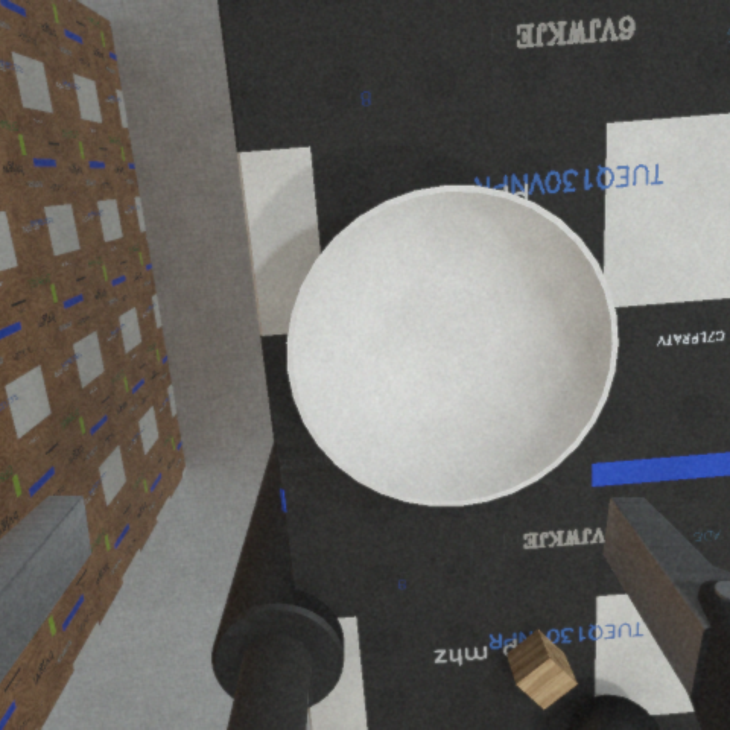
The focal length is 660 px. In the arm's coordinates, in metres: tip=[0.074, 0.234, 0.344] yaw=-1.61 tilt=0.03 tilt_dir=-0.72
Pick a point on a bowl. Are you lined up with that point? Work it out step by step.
Bowl: pixel (452, 345)
Going straight down, the gripper lands at: (351, 288)
Gap right in the picture ≈ 0.062 m
Gap up in the picture ≈ -0.038 m
Picture right, in the arm's axes = (cos(yaw), sin(yaw)) = (cos(-1.61), sin(-1.61)) = (-0.039, -0.999)
Picture up, in the arm's axes = (-sin(yaw), cos(yaw)) = (0.999, -0.039)
Move = gap right × picture right + gap up × picture up = 0.062 × (-0.039, -0.999) + (-0.038) × (0.999, -0.039) = (-0.040, -0.060) m
Target = tip + move = (0.074, 0.234) + (-0.040, -0.060) = (0.034, 0.174) m
Distance to move = √((-0.040)² + (-0.060)²) = 0.072 m
Lined up (within 0.02 m)? 0.072 ≥ 0.02, so no
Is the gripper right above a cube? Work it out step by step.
Cube: pixel (540, 669)
Going straight down, the gripper lands at: (351, 288)
Gap right in the picture ≈ 0.126 m
Gap up in the picture ≈ -0.255 m
Picture right, in the arm's axes = (cos(yaw), sin(yaw)) = (cos(-1.61), sin(-1.61)) = (-0.039, -0.999)
Picture up, in the arm's axes = (-sin(yaw), cos(yaw)) = (0.999, -0.039)
Move = gap right × picture right + gap up × picture up = 0.126 × (-0.039, -0.999) + (-0.255) × (0.999, -0.039) = (-0.260, -0.116) m
Target = tip + move = (0.074, 0.234) + (-0.260, -0.116) = (-0.186, 0.118) m
Distance to move = √((-0.260)² + (-0.116)²) = 0.285 m
Lined up (within 0.02 m)? 0.285 ≥ 0.02, so no
